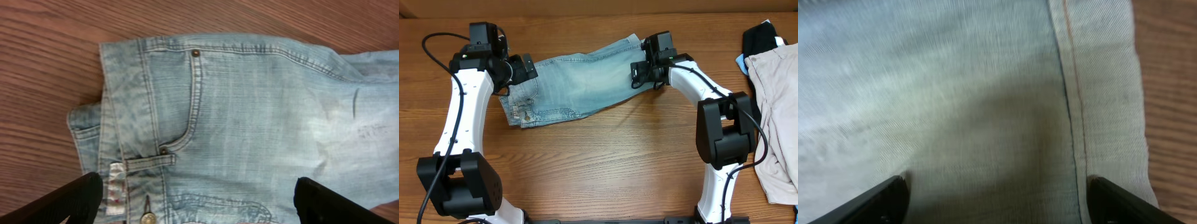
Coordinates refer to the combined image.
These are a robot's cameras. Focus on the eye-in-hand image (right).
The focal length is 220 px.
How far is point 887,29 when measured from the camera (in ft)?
0.366

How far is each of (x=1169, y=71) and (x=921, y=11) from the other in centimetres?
13.0

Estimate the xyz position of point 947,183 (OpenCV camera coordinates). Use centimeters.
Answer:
(-2.5, 3.5, 11.0)

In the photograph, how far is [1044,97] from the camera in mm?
115

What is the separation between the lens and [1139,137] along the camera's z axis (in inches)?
4.39

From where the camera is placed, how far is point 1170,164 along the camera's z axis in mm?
109

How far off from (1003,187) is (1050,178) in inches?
0.95

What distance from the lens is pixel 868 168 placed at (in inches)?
4.41

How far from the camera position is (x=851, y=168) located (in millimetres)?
112

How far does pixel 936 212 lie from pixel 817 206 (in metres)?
0.063

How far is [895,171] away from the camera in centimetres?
11.1

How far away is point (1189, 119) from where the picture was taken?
109 millimetres

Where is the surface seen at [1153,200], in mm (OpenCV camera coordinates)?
(78, 44, 110)

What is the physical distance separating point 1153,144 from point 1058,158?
0.048 metres

